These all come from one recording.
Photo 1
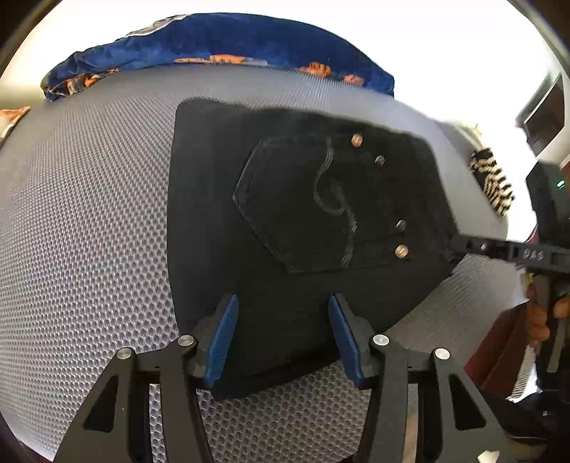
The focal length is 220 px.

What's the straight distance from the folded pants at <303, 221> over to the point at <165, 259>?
4.2 inches
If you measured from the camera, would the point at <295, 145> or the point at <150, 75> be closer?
Pretty sure it's the point at <295, 145>.
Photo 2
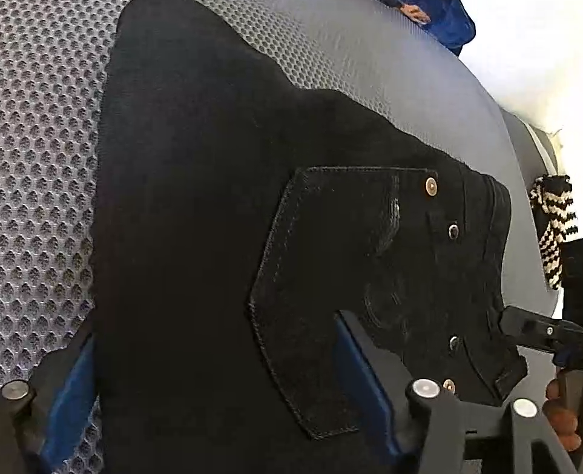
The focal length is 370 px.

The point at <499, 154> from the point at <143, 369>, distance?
Roughly 23.5 inches in a straight line.
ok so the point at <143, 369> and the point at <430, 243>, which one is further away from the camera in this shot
That would be the point at <430, 243>.
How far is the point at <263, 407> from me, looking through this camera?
5.0 inches from the camera.
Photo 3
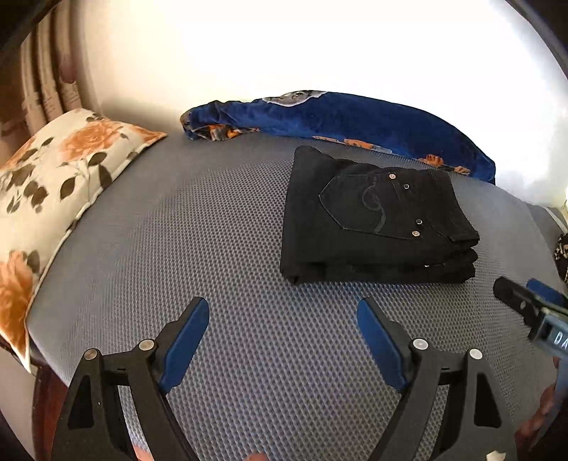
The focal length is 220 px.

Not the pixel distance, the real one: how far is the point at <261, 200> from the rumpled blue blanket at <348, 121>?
About 10.1 inches, straight-line.
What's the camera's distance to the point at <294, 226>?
9.6 inches, roughly.
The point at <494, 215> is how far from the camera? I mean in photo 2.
Roughly 9.3 inches.
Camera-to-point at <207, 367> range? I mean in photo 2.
It's about 4.6 inches away.
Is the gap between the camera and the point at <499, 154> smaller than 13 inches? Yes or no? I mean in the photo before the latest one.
no
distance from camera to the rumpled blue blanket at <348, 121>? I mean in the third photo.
It's 15.2 inches away.
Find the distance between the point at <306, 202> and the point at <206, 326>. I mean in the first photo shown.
That's roughly 4.7 inches.
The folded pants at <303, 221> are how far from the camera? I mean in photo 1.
It's about 6.4 inches away.
